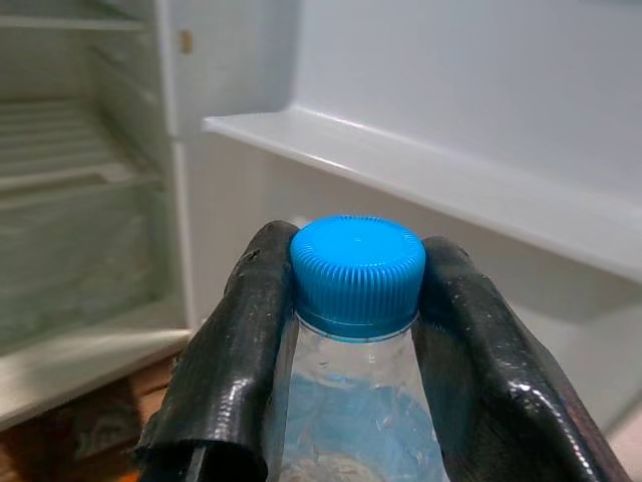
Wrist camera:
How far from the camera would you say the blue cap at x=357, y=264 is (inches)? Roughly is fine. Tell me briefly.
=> Around 3 inches.
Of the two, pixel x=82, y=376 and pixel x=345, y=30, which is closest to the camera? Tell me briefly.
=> Looks like pixel x=345, y=30.
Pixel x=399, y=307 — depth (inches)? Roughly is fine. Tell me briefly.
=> Depth: 3 inches.
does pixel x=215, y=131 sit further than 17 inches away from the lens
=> No
